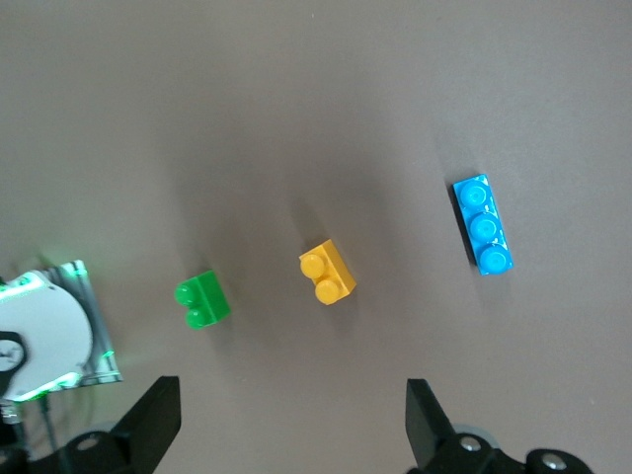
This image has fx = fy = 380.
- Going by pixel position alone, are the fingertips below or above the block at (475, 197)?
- below
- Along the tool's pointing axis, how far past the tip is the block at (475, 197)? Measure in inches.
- about 7.6 inches
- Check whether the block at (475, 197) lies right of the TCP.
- yes
